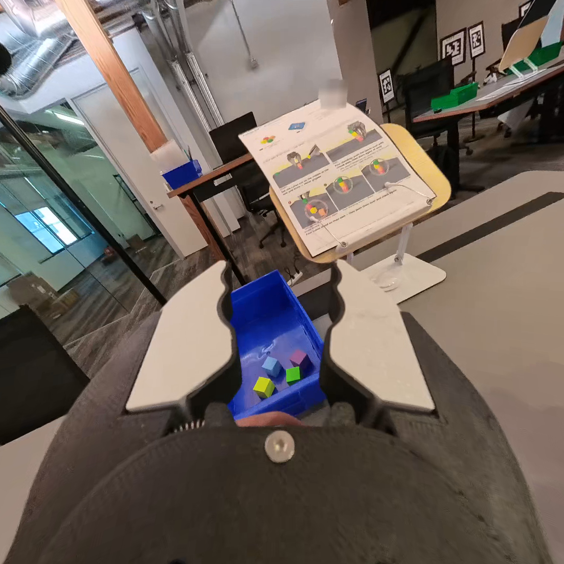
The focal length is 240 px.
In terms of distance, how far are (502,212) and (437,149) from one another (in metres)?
2.134

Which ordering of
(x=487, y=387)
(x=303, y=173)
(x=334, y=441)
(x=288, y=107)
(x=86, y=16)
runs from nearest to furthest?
(x=334, y=441) → (x=487, y=387) → (x=303, y=173) → (x=86, y=16) → (x=288, y=107)

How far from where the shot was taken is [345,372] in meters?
0.068

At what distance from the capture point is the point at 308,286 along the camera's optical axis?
0.714m

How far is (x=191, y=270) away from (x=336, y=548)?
371.0 cm

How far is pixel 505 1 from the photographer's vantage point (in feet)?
13.786

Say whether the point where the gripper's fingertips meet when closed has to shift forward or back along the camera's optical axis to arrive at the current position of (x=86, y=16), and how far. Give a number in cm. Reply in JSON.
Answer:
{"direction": "forward", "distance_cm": 164.5}

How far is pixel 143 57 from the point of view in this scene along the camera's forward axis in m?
2.917

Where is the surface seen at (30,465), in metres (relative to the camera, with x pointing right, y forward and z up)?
(-0.645, 0.606, -0.470)

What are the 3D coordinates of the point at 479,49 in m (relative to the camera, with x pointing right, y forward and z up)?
(2.333, 2.799, 2.747)

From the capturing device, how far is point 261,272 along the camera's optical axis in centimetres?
253.6

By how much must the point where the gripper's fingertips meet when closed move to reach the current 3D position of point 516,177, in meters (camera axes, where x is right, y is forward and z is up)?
(0.736, 0.600, 0.316)

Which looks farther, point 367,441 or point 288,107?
point 288,107

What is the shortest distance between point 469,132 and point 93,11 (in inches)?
180.96

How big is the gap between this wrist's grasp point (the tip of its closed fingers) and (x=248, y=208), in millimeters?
2937

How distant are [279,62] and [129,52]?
2.113 metres

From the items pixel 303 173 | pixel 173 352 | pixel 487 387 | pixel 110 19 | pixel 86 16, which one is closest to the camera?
pixel 173 352

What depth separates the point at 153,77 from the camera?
302.2cm

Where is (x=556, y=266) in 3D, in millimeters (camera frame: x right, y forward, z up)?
(519, 447, 30)

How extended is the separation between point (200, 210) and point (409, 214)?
5.666 feet

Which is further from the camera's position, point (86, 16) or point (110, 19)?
point (110, 19)

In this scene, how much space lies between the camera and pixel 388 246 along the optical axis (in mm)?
718

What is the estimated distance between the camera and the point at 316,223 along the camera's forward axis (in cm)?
49.6

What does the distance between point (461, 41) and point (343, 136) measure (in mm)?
3748

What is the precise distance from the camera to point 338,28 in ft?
15.762

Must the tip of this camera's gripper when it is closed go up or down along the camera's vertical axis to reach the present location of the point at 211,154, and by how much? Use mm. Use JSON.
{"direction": "up", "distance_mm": 2137}

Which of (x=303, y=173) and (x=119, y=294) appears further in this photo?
(x=119, y=294)
